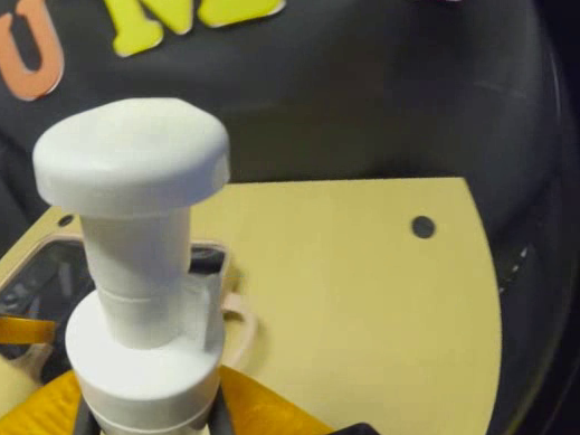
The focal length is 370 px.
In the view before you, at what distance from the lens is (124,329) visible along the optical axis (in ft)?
0.242

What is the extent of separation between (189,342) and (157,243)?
38 millimetres

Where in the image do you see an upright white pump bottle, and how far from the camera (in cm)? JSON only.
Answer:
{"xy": [134, 175], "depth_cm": 5.0}

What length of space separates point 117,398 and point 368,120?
73.8cm

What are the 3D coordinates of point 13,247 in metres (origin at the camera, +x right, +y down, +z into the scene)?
(-0.689, 0.086, 0.736)

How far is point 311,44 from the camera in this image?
0.634 meters

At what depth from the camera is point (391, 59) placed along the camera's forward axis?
638mm

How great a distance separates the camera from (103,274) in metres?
0.064

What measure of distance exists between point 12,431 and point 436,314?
20.49 inches

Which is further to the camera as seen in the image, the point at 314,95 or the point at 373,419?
the point at 314,95

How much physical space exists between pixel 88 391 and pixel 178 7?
738 millimetres

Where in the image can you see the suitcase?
(39,286)

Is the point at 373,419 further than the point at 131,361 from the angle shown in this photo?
Yes

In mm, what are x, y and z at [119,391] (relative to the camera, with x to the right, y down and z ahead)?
(-37, 49, 72)

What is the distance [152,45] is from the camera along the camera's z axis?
63.3 cm

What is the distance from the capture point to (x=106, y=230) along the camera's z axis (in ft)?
0.187

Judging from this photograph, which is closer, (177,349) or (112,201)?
(112,201)

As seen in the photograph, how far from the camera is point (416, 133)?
2.415ft

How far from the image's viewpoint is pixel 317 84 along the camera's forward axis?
0.685m
